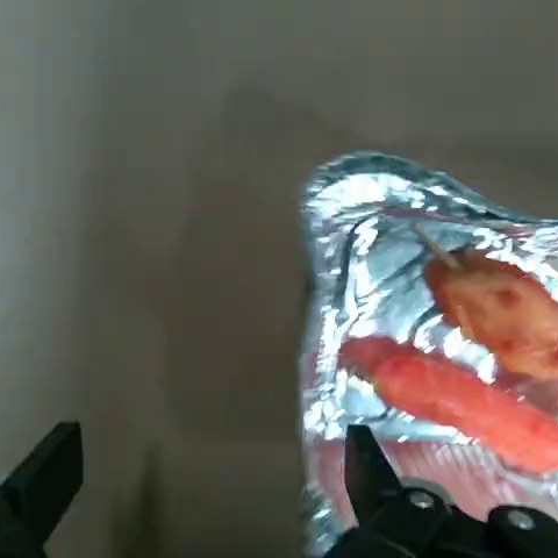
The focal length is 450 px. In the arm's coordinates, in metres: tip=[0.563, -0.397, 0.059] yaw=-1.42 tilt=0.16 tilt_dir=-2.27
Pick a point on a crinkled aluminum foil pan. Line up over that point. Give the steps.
Crinkled aluminum foil pan: pixel (366, 198)
Where the gripper would land: (211, 363)
Error right in the image ≈ 0.066 m
Error up in the image ≈ 0.076 m
Image right, in the arm's axes = (cos(yaw), sin(yaw)) = (cos(-1.42), sin(-1.42)) = (0.150, -0.989)
Image up, in the arm's axes = (-sin(yaw), cos(yaw)) = (0.989, 0.150)
Move = error right · image right + error up · image up = 0.066 · (0.150, -0.989) + 0.076 · (0.989, 0.150) = (0.085, -0.054) m
New position = tip + move = (0.563, -0.397) + (0.085, -0.054) = (0.648, -0.451) m
Length of the move = √(0.085² + (-0.054)²) = 0.101 m
Lined up already (within 0.02 m)? 0.101 ≥ 0.02, so no
